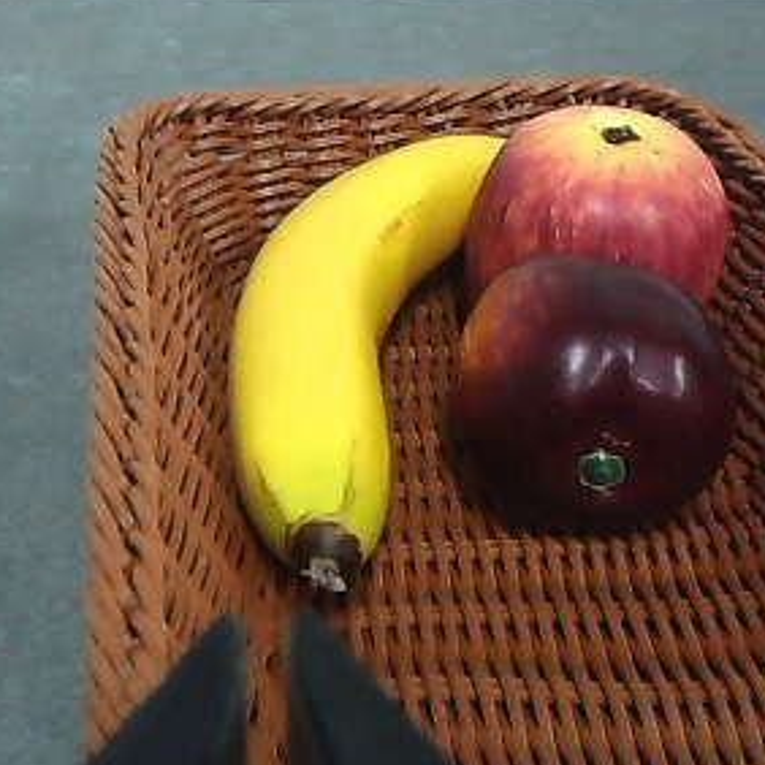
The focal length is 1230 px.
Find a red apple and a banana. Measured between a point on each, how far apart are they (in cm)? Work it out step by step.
Red apple: pixel (587, 177), depth ≈ 32.2 cm
Banana: pixel (335, 272), depth ≈ 32.3 cm
Difference across the image ≈ 7.0 cm
Depth difference = 32.3 − 32.2 = 0.1 cm
Straight-line distance = √(difference across the image² + depth difference²) = √(7.0² + 0.1²) = 7.0 cm
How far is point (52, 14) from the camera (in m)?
0.671
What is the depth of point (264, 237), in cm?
40.2
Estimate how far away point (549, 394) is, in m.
0.276
